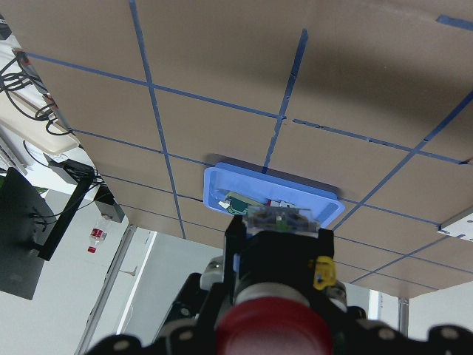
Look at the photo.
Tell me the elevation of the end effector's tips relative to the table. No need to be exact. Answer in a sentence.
The drop is 35 cm.
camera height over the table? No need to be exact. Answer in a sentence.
The camera is at 38 cm.
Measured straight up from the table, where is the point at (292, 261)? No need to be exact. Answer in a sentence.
It's 34 cm up.
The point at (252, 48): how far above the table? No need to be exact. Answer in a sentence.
It's 0 cm up.
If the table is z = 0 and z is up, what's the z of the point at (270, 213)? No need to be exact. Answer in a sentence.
Its height is 31 cm.
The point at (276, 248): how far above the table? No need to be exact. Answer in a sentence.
Its height is 33 cm.
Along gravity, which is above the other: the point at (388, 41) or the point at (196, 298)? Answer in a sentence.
It's the point at (196, 298).
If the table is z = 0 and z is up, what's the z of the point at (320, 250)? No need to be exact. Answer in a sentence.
It's 33 cm up.
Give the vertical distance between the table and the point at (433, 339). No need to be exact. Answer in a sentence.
It's 36 cm up.
